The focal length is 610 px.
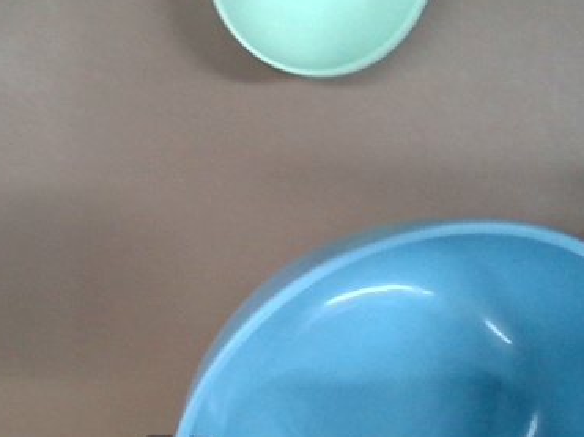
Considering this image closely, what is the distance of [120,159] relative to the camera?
430 millimetres

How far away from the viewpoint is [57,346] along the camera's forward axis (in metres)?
0.443

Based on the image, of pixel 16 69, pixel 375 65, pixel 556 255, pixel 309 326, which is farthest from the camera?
pixel 375 65

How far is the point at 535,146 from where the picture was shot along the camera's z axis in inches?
18.70

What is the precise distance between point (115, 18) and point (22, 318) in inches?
8.99

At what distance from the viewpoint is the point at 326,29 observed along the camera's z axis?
42.3 cm

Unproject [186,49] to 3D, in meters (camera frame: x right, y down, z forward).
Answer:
(-0.074, -0.117, 0.426)

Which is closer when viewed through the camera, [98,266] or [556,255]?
[556,255]

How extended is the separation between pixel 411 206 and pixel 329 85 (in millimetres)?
108

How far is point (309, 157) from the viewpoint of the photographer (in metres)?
0.451

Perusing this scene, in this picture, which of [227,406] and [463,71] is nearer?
[227,406]

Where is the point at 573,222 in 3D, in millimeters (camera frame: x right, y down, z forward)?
(211, 4, 489)

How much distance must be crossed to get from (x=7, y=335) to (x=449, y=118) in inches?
14.38

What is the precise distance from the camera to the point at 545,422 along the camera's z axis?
19.4 cm

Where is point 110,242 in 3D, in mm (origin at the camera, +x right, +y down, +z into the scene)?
(-134, 18, 438)

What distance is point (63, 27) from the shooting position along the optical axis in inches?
16.17

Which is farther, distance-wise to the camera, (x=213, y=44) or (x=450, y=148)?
(x=450, y=148)

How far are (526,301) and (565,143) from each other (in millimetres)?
332

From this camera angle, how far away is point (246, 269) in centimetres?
45.6

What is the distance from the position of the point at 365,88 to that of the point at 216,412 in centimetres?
31.9

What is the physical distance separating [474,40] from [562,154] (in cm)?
10.8

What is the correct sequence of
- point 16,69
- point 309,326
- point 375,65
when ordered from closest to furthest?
point 309,326, point 16,69, point 375,65

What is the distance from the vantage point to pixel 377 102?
45.2 cm
